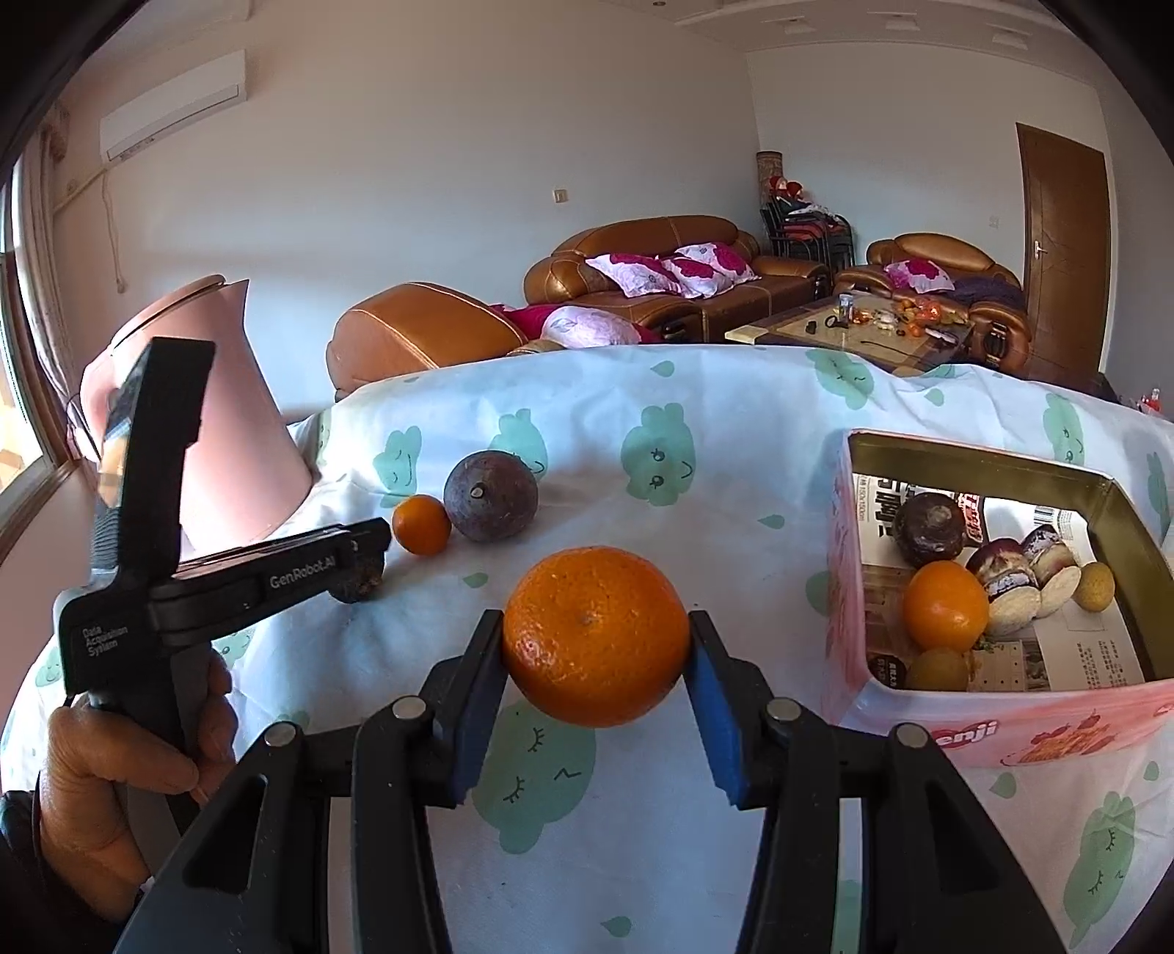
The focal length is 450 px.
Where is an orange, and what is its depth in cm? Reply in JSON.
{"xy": [596, 627], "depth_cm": 9.4}
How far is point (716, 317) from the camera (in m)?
2.119
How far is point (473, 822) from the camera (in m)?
0.123
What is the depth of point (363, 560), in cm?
20.3
